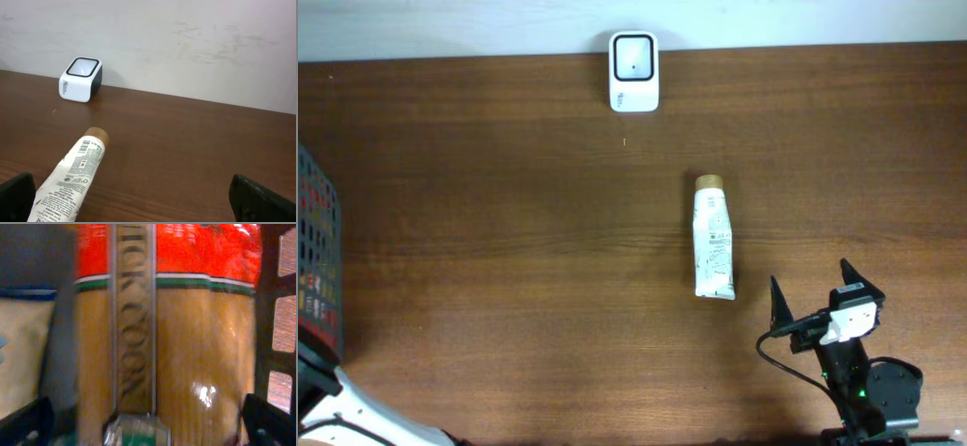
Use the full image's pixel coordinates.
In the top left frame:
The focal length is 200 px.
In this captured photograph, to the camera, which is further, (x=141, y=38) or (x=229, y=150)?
(x=141, y=38)

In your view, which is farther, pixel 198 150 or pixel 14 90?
pixel 14 90

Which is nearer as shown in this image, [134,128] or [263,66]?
[134,128]

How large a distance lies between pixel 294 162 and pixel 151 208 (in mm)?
317

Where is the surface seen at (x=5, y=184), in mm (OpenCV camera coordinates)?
(-55, 28, 72)

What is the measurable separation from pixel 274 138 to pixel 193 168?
25.0cm

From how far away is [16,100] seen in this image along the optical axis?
0.494m

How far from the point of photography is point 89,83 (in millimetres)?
501

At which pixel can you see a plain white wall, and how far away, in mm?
(183, 37), 552 mm

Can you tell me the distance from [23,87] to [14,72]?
0.156m

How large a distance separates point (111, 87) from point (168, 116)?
229 mm

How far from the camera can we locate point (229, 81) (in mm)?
594

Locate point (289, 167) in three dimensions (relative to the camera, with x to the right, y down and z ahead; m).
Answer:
(0.267, 0.106, 0.402)

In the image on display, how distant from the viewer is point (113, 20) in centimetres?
55.3

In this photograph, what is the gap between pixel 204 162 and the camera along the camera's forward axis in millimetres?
379

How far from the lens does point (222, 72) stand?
584mm

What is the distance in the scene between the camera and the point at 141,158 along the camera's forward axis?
0.366 meters

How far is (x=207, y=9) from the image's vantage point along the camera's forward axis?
514 mm
